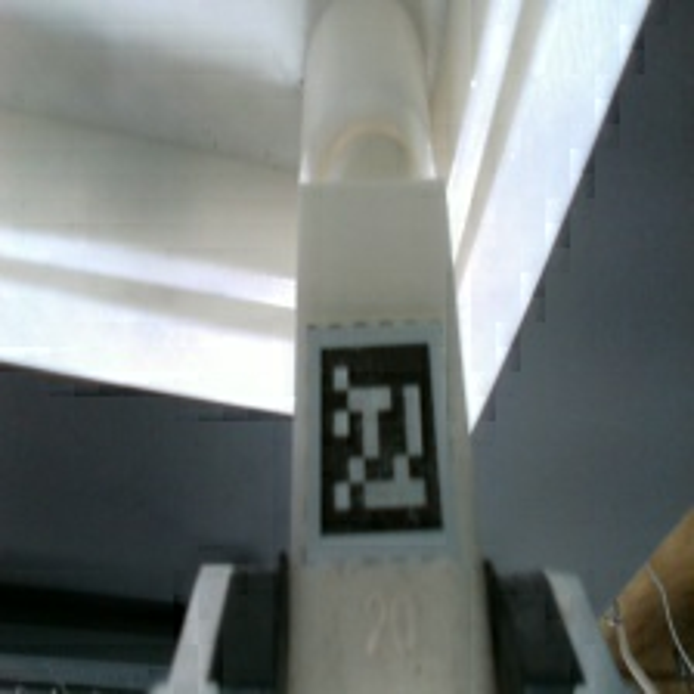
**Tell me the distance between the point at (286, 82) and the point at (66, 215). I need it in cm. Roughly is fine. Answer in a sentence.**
distance from the point at (286, 82) to the point at (66, 215) is roughly 6 centimeters

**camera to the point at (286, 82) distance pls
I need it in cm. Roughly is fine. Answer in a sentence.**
Measured from the camera, the point at (286, 82) is 13 centimeters away.

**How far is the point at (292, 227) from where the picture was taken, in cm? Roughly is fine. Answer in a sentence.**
The z-distance from the camera to the point at (292, 227) is 14 centimeters.

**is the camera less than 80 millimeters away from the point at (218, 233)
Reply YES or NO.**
NO

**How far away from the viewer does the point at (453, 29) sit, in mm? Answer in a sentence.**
The depth of the point at (453, 29) is 126 millimeters.

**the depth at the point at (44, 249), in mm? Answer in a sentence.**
Seen from the camera, the point at (44, 249) lies at a depth of 124 millimeters.

